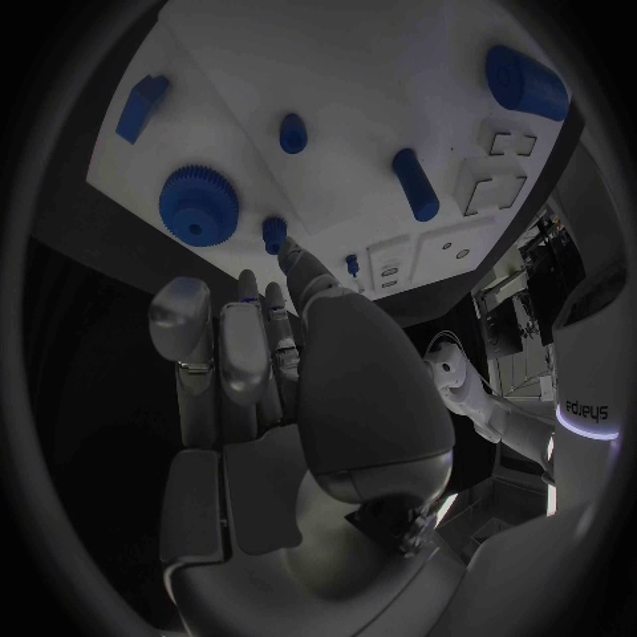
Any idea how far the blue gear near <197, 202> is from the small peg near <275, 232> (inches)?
Approx. 2.5 inches
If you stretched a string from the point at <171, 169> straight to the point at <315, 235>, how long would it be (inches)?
Approx. 5.2 inches
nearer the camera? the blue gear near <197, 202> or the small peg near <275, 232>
The blue gear
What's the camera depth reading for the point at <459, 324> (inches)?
Approx. 49.7 inches
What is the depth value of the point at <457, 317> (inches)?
Approx. 50.8 inches
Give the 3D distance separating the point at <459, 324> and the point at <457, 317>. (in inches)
Approx. 2.2 inches
